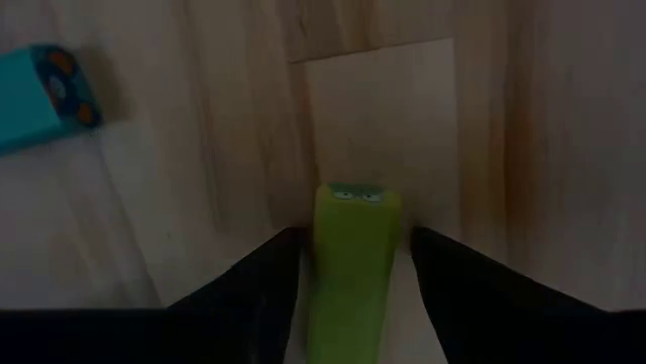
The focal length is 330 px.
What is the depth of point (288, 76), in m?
0.088
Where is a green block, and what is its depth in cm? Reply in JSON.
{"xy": [351, 252], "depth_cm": 9.2}
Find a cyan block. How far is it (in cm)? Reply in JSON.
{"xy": [41, 96], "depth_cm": 8.5}
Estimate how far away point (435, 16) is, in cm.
8.0
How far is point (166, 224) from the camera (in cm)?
10.8
